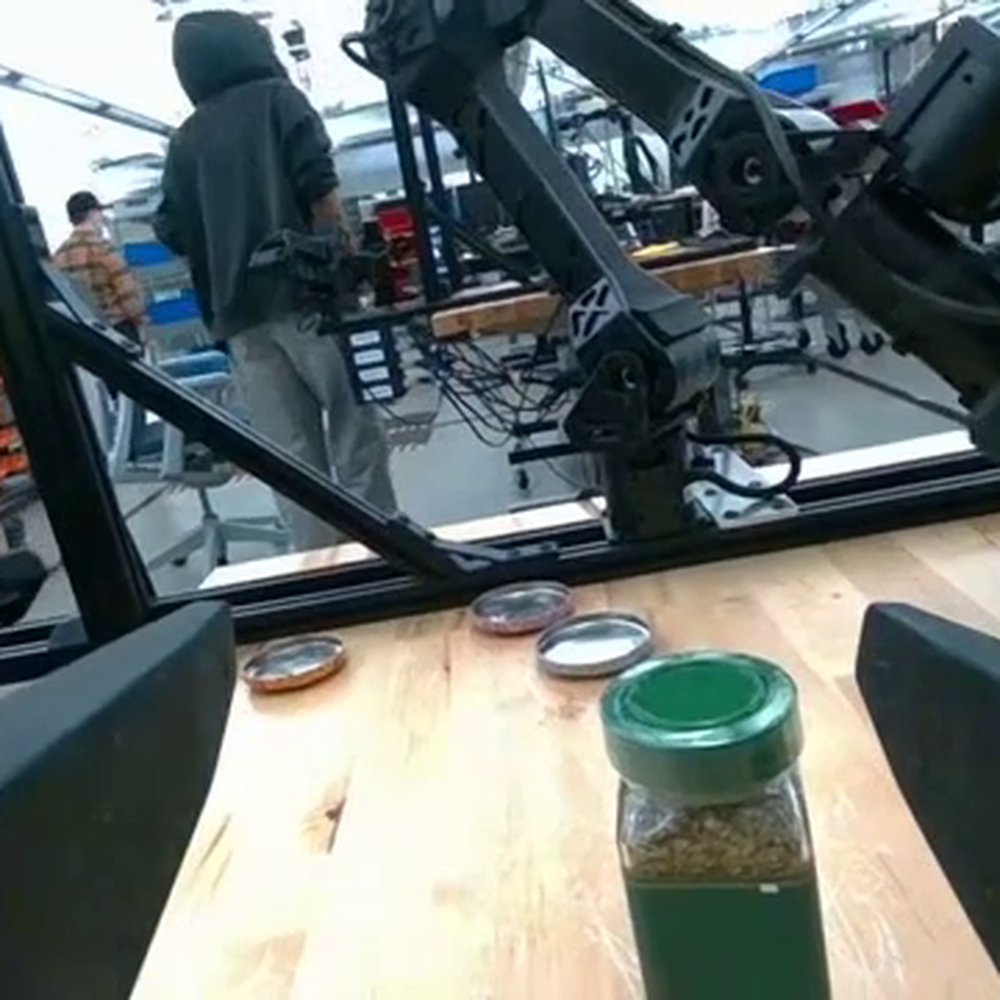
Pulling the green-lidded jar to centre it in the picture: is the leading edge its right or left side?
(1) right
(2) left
(2) left
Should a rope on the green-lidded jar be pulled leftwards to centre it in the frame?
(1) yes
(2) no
(1) yes
